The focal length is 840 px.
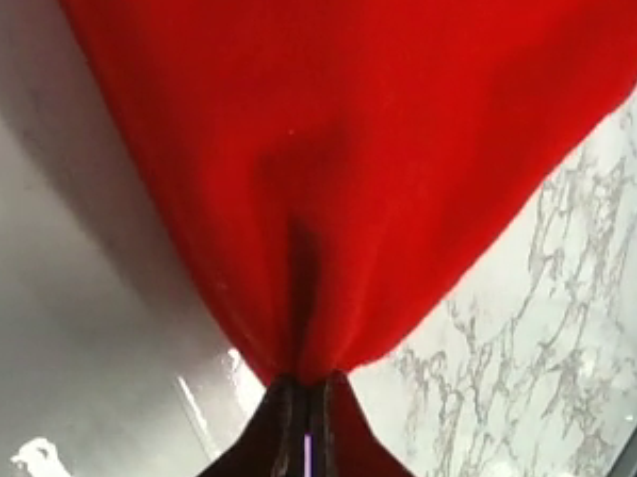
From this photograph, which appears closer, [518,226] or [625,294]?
[518,226]

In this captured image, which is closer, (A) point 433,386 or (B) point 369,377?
(B) point 369,377

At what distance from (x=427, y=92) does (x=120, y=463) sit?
9.0 cm

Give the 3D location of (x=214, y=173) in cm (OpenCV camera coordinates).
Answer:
(-1.6, -1.0, 13.0)

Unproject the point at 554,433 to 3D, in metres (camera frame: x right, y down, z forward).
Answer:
(0.093, 0.077, 0.326)

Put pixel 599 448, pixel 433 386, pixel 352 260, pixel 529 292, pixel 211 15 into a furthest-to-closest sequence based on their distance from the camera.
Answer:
pixel 599 448 > pixel 529 292 > pixel 433 386 > pixel 352 260 > pixel 211 15

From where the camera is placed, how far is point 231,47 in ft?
0.423

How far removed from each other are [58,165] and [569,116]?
0.140 meters

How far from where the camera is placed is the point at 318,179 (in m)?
0.143

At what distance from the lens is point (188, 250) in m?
0.135

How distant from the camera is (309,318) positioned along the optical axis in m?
0.144

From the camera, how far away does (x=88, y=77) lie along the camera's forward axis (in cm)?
12.0

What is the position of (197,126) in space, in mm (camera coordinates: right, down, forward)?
(-18, -17, 127)

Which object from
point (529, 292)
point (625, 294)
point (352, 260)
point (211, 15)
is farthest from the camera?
point (625, 294)

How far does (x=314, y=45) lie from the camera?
0.137 metres

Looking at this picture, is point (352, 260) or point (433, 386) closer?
point (352, 260)

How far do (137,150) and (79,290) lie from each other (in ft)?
0.076

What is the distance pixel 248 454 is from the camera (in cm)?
10.3

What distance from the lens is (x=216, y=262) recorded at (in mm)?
134

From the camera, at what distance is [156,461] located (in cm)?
15.0

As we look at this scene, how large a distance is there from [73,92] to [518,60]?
0.110 m

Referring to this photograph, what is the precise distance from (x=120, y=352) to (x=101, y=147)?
3.5cm

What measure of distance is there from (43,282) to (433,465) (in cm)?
15.6
